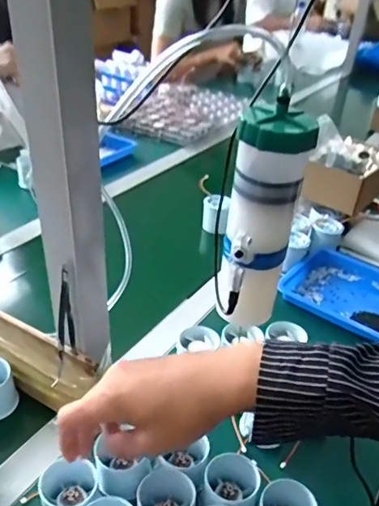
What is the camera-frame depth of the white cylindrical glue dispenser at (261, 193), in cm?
39.8
